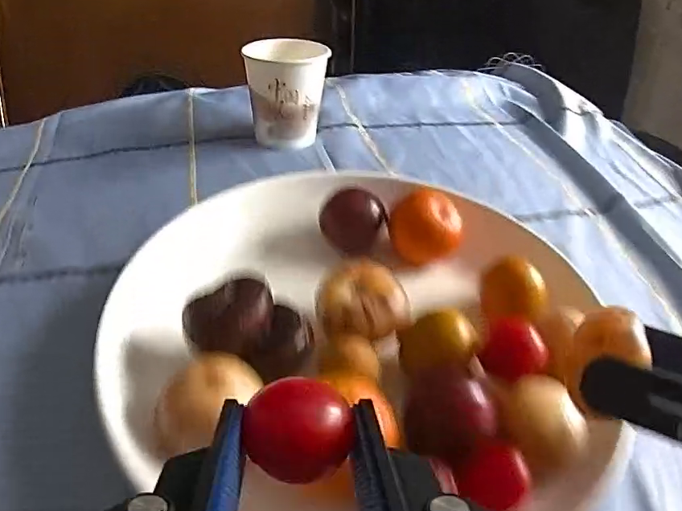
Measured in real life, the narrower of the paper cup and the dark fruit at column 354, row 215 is the dark fruit.
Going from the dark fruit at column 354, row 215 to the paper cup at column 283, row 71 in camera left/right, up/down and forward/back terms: 1.7in left, 5.1in up and 3.0in forward.
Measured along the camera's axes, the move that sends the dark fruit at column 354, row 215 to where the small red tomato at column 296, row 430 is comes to 1.3in left, 3.0in down and 6.8in back.
